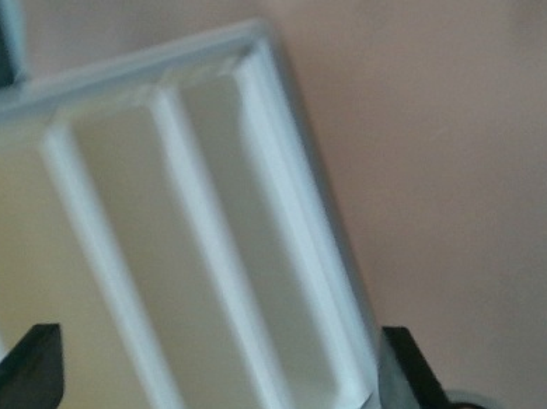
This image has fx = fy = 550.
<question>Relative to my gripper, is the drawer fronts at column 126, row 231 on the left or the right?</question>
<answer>left</answer>
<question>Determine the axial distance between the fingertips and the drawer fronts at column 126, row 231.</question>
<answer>125 millimetres</answer>
